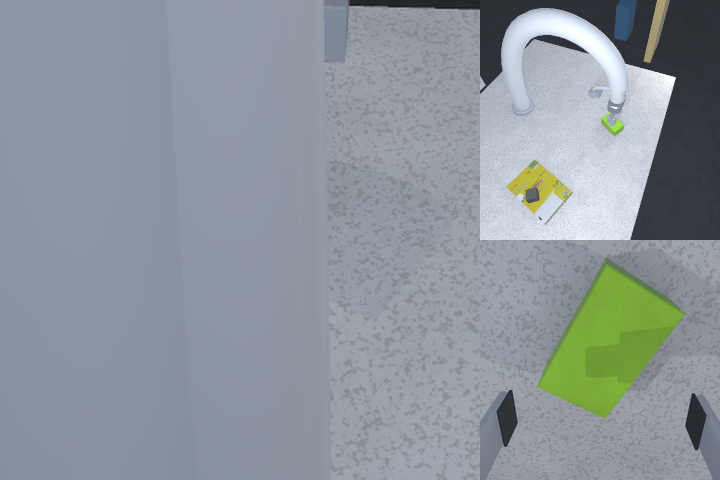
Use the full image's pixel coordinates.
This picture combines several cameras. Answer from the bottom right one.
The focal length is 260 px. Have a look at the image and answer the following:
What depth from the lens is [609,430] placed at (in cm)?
21.6

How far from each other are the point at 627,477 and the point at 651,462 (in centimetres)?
2.9

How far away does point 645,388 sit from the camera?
197 millimetres

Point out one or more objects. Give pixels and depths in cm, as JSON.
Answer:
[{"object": "block", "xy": [609, 340], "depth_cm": 14.2}]

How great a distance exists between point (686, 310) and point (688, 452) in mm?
131

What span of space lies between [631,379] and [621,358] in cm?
1.5

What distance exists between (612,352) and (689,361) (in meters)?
0.071

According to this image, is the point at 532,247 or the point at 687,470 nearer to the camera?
the point at 532,247

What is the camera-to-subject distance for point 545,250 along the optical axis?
0.153 meters

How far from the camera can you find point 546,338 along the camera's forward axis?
0.178m

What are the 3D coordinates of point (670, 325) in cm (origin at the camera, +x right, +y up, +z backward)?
(3.8, 1.8, -13.7)

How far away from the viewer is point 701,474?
0.788 feet

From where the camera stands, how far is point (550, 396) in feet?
0.658

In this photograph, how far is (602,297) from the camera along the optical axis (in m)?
0.131

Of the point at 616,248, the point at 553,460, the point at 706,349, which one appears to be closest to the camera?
the point at 616,248

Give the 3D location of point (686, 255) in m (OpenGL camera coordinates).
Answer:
(0.052, 0.063, -0.154)

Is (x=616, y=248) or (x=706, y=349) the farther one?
(x=706, y=349)

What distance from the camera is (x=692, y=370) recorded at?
19.0 centimetres
